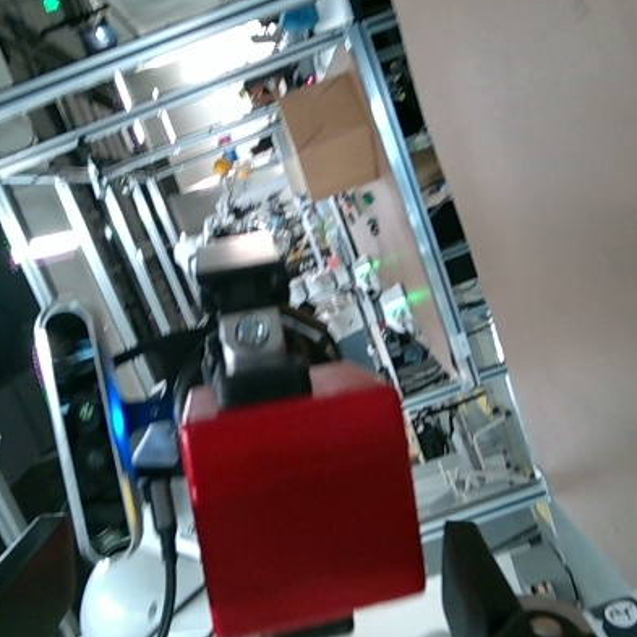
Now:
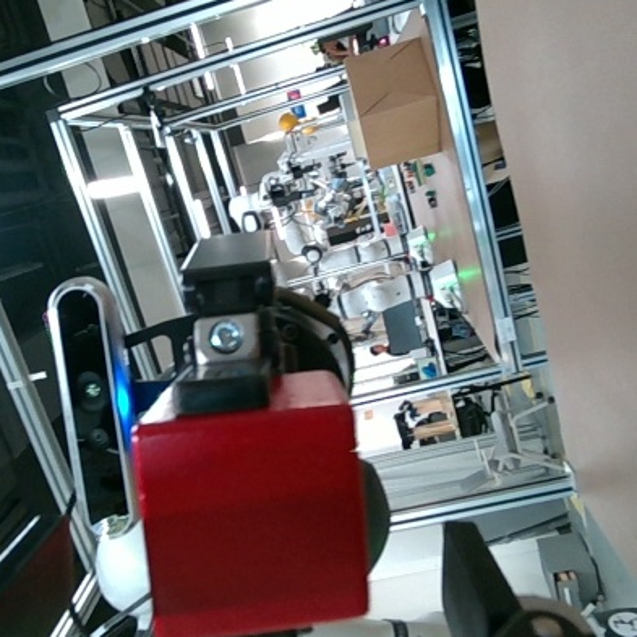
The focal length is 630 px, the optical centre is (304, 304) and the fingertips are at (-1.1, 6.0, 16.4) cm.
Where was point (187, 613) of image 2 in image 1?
[245, 603]
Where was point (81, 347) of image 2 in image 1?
[73, 371]
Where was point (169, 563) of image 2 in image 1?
[227, 545]
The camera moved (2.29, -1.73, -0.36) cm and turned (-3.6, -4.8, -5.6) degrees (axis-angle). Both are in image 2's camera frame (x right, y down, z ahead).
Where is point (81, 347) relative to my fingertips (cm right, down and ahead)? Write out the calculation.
Match in image 1: (73, 371)
Lens distortion: small
Without the rotation = (73, 371) rotated by (3.6, 4.8, 5.6) degrees = (129, 310)
Parallax in x = 129 - 81 = 48 px
Pixels from centre = 129 - 304 = -175 px
Depth = (focal length * move right - pixels from centre * move ahead) / parallax = (630 * 2.29 - (-175) * (-0.36)) / 48 = (1442.7 - 63) / 48 = 1379.7 / 48 = 28.7 cm
Right of the camera = (x - centre x) * depth / focal length = (81 - 304) * 28.7 / 630 = -10.2 cm
Down from the camera = (y - centre y) * depth / focal length = (347 - 304) * 28.7 / 630 = 2.0 cm
From the fingertips = (right, down, depth) - fingertips = (-10.2, 2.0, 28.7) - (-1.1, 6.0, 16.4) = (-9.1, -4.0, 12.3) cm
Between the fingers? no
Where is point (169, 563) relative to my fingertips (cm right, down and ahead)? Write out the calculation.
Match in image 1: (227, 545)
Lens distortion: small
Without the rotation = (227, 545) rotated by (3.6, 4.8, 5.6) degrees = (261, 493)
Parallax in x = 261 - 169 = 92 px
Pixels from centre = 261 - 304 = -43 px
Depth = (focal length * move right - pixels from centre * move ahead) / parallax = (630 * 2.29 - (-43) * (-0.36)) / 92 = (1442.7 - 15.48) / 92 = 1427.22 / 92 = 15.5 cm
Right of the camera = (x - centre x) * depth / focal length = (169 - 304) * 15.5 / 630 = -3.3 cm
Down from the camera = (y - centre y) * depth / focal length = (563 - 304) * 15.5 / 630 = 6.4 cm
From the fingertips = (right, down, depth) - fingertips = (-3.3, 6.4, 15.5) - (-1.1, 6.0, 16.4) = (-2.2, 0.4, -0.9) cm
Between the fingers? maybe
